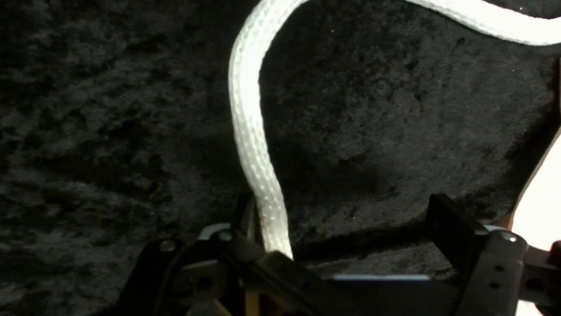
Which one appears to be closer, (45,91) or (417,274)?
(45,91)

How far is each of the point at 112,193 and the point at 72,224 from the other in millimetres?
25

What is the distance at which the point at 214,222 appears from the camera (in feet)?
0.59

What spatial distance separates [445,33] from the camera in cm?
17.8

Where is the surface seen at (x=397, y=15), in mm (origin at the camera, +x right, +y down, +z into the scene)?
(61, -76, 170)

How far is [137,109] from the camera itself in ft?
0.51

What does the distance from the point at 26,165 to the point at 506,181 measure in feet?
0.90

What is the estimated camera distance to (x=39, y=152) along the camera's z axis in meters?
0.15

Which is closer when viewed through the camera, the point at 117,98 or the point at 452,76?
the point at 117,98

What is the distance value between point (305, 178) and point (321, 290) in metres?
0.10

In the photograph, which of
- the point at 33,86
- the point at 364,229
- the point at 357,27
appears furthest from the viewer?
the point at 364,229

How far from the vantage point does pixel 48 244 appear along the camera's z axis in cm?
16.3

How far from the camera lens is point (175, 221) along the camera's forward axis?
174 millimetres

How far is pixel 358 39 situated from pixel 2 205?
19.4cm

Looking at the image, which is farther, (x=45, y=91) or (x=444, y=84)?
(x=444, y=84)

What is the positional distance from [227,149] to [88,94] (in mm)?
69

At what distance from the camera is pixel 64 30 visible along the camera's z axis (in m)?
0.14

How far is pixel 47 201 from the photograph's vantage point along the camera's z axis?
15.7 cm

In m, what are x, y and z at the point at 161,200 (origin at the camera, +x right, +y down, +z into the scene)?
(-0.063, 0.022, 0.169)

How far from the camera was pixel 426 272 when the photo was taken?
21.5 centimetres

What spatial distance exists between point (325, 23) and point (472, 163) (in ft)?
0.42

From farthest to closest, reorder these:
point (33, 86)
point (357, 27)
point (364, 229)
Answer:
point (364, 229)
point (357, 27)
point (33, 86)

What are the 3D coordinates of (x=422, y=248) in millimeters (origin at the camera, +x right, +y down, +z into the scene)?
(92, 58, 209)
